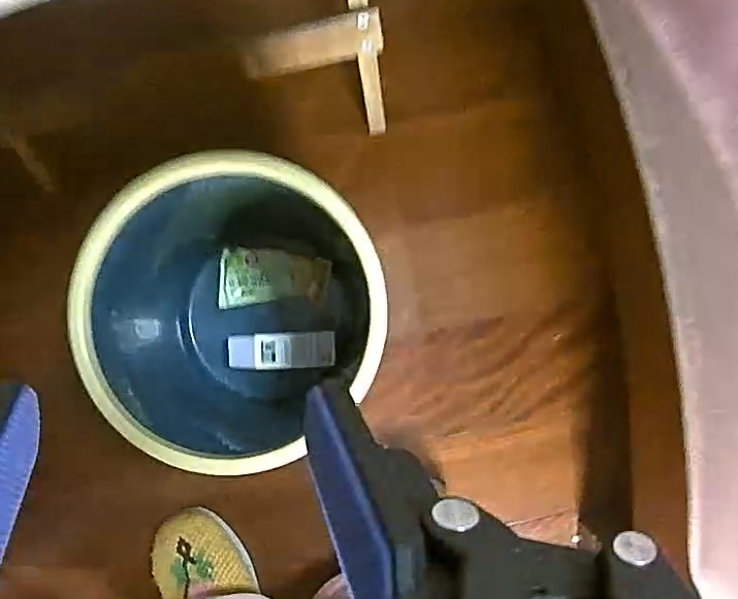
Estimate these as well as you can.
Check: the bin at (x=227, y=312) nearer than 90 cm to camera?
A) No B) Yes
B) Yes
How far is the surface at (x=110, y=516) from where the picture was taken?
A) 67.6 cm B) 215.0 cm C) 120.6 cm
A) 67.6 cm
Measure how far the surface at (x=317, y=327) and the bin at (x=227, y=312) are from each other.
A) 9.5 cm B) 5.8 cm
A) 9.5 cm
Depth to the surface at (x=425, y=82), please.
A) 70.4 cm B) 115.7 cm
A) 70.4 cm
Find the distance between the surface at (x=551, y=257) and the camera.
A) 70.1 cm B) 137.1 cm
A) 70.1 cm
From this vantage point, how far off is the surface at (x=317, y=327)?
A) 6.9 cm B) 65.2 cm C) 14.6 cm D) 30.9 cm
B) 65.2 cm
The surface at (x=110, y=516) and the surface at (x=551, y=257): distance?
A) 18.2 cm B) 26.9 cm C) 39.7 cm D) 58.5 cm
D) 58.5 cm
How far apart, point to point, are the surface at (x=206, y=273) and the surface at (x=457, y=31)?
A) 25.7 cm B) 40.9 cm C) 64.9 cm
B) 40.9 cm
